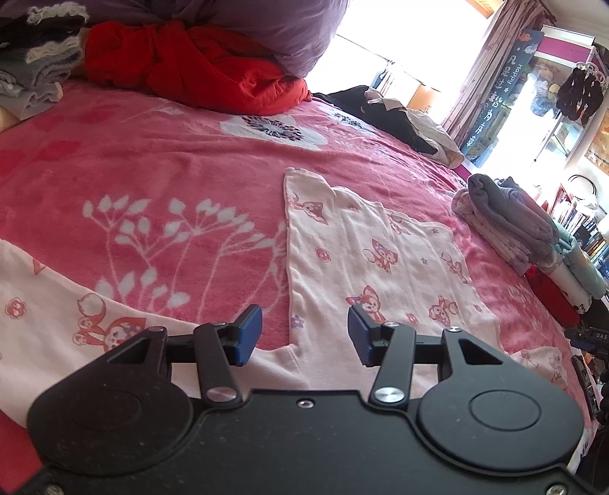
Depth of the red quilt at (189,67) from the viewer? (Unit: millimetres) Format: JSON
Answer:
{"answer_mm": 368}
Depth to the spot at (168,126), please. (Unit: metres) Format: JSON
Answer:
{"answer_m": 0.315}
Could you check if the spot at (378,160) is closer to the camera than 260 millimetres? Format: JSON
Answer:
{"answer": false}
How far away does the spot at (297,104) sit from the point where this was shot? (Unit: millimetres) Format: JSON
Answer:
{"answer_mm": 656}
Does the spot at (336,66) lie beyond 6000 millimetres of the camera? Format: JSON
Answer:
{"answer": false}
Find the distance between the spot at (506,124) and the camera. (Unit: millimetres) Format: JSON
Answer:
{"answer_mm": 1630}
